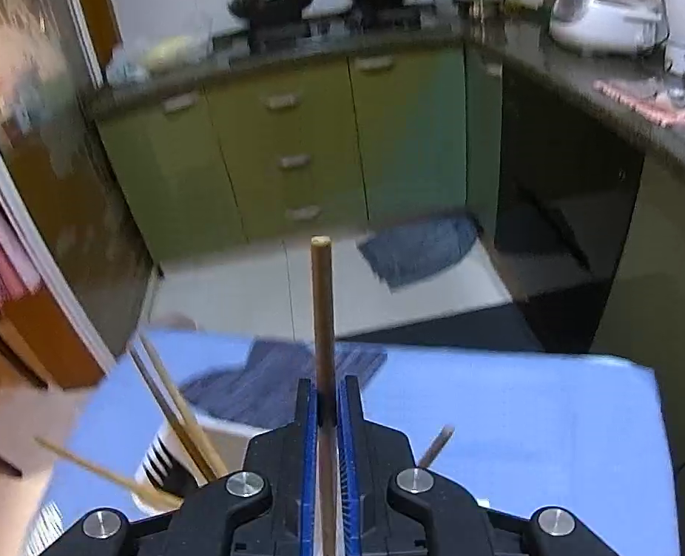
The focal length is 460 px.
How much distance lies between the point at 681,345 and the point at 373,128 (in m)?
1.180

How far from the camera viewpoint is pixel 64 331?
115.3cm

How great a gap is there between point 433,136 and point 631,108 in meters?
0.896

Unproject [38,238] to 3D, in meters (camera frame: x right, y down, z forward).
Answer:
(-0.756, -0.102, 0.952)

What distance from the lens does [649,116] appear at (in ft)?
2.229

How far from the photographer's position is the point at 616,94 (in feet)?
2.528

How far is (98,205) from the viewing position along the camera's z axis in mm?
1355

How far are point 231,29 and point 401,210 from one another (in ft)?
3.421

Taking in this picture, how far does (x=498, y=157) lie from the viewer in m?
1.344

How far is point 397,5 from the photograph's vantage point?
4.729 feet

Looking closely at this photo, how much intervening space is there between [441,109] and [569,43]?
53.7 cm

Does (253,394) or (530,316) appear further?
(530,316)

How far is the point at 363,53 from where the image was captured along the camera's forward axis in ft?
4.359

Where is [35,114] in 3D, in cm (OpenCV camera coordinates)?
(-85.4, -46.8, 101.0)

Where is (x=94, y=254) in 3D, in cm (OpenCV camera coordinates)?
(-77.5, -7.6, 127.9)

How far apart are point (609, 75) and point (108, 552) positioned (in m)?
1.204

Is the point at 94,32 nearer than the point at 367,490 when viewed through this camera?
No

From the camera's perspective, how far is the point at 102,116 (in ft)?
4.304

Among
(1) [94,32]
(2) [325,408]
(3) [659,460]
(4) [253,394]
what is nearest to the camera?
(2) [325,408]

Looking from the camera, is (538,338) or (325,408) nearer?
(325,408)

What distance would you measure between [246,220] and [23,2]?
1137 mm

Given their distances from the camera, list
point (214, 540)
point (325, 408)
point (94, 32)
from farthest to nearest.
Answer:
point (94, 32)
point (325, 408)
point (214, 540)

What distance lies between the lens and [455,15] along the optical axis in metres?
1.526
